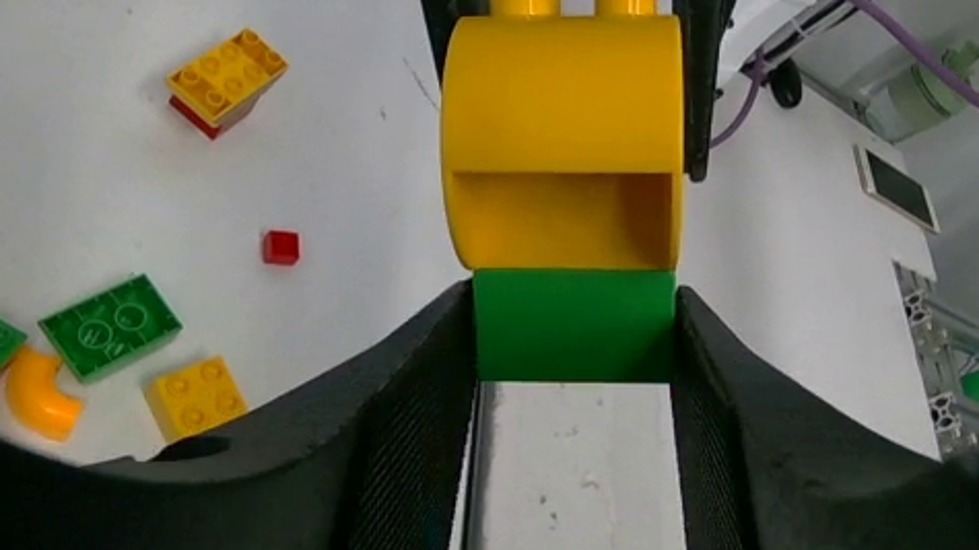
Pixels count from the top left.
Judging from the image, the square green brick at [551, 326] is about 3.0 centimeters long.
